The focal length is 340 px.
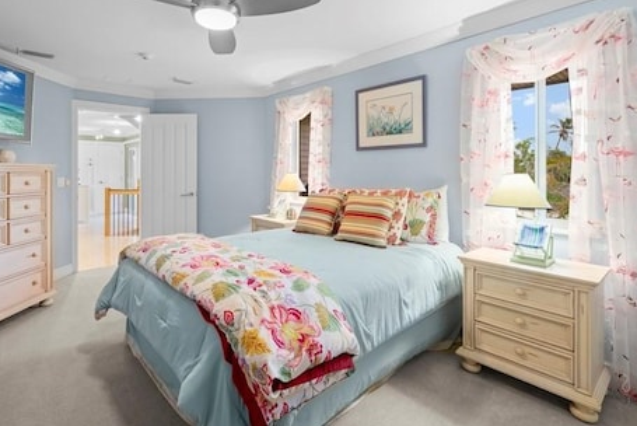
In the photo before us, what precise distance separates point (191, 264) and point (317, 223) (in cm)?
136

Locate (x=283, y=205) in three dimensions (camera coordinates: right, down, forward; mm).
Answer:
(-453, -114, 4122)

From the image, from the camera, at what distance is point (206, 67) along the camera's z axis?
3631mm

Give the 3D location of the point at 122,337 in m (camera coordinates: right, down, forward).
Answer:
(-1.53, 0.95, 2.61)

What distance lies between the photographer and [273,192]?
4580 millimetres

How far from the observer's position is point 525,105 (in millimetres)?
2584

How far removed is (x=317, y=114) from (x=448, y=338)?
8.51 feet

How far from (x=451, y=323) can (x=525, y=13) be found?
2.24 metres

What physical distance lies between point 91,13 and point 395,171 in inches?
111

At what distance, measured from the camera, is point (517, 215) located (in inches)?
103

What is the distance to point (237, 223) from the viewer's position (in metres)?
4.85

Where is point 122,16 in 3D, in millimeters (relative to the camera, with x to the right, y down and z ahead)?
(-1492, -1491, 2322)

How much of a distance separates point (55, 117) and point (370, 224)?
380 centimetres

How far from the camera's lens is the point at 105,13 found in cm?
227

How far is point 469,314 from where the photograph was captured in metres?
2.35

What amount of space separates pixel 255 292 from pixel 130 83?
407cm

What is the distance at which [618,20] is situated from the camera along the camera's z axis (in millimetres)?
2014

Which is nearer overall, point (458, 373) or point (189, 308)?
point (189, 308)

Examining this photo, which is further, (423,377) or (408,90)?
(408,90)

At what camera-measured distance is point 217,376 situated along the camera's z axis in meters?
1.35

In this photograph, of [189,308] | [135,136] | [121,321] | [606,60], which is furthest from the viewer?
[135,136]

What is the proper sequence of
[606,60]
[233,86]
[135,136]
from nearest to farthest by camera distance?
[606,60]
[233,86]
[135,136]

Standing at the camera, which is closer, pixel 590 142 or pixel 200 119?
pixel 590 142
